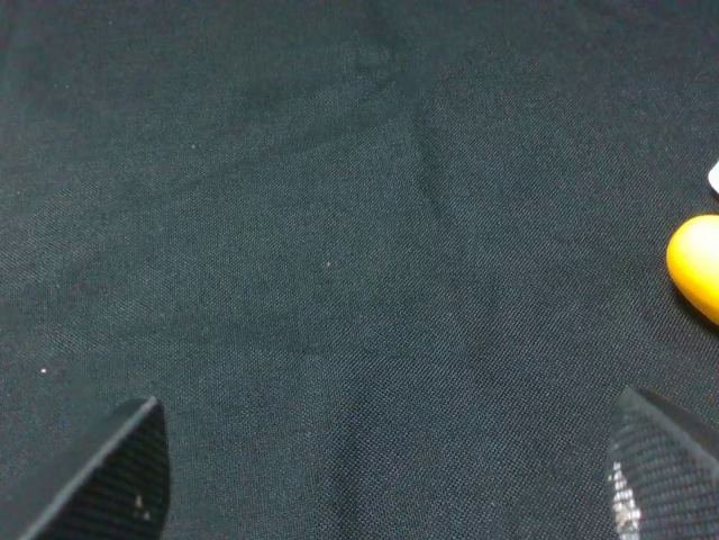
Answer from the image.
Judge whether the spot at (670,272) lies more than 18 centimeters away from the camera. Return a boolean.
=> True
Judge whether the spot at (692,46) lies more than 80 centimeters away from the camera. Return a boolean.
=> False
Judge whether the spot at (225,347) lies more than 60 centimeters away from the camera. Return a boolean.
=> False
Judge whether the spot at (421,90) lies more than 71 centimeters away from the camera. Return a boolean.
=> False
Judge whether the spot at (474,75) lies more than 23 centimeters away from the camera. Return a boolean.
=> True
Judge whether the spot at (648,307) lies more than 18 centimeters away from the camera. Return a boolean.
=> True
